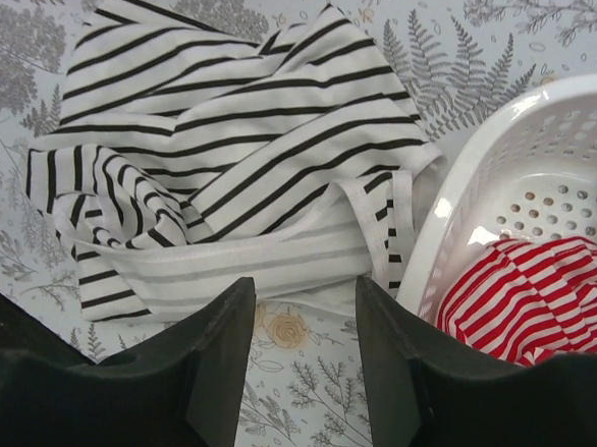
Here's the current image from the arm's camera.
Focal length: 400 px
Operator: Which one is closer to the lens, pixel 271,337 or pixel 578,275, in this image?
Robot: pixel 578,275
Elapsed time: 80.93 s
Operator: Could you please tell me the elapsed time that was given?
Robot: The elapsed time given is 80.93 s.
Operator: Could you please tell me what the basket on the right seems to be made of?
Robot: The basket seems to be made of plastic.
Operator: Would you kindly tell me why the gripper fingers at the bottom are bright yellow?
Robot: They are black, not yellow.
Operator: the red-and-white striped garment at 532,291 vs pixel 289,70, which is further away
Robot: pixel 289,70
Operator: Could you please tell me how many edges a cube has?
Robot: A cube has 12 edges.
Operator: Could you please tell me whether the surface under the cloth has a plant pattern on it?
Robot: Yes, it does.
